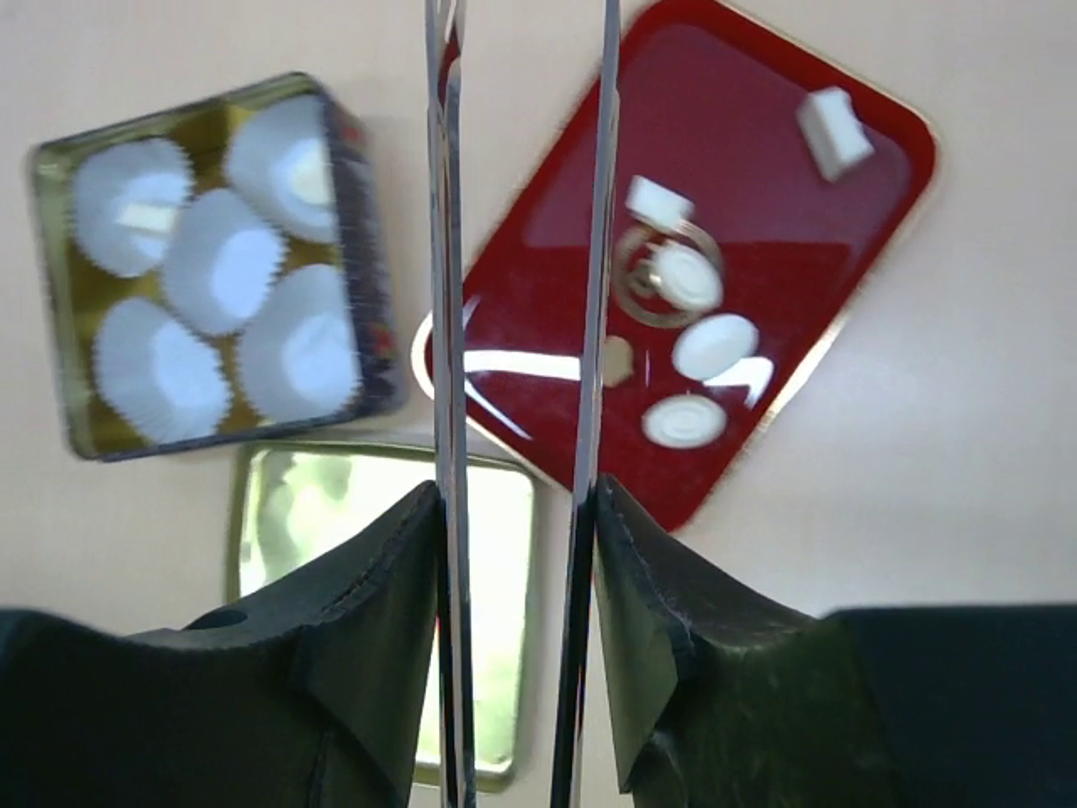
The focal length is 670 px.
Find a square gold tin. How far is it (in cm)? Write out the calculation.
Position in the image: (79, 290)
Edge pixels: (45, 292), (381, 239)
Size in pixels = sqrt((381 - 45)**2 + (292 - 239)**2) = 340 px
Actual size ~ 18.2 cm
Distance = focal length * actual size / size in pixels = 670 * 18.2 / 340 = 35.9 cm
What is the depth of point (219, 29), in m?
0.39
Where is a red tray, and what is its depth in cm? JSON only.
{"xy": [716, 85], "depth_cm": 33.3}
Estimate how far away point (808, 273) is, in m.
0.32
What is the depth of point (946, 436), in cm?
31.4
